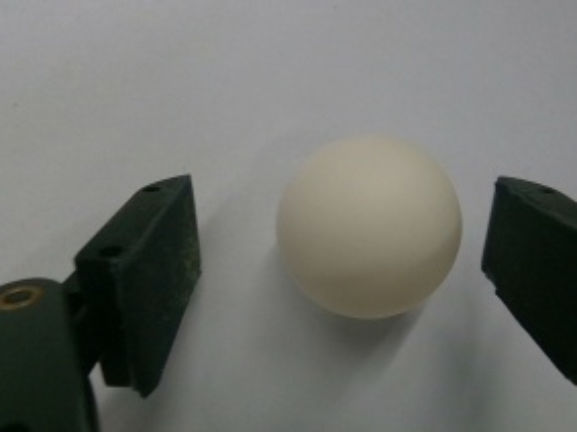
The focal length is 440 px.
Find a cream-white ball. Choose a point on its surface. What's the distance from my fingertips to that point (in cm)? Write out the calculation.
Where the fingertips would meet: at (332, 225), depth ≈ 10.8 cm
Cream-white ball: at (370, 225), depth ≈ 8.1 cm
Ahead = object depth - fingertip depth = 8.1 - 10.8 = -2.7 cm
Right of the fingertips ≈ 0.6 cm
Down from the fingertips ≈ 0.1 cm
Total distance = √(ahead² + right² + down²) = √((-2.7)² + 0.6² + 0.1²) = 2.8 cm
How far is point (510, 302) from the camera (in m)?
0.094
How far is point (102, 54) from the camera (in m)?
0.126
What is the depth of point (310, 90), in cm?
13.6
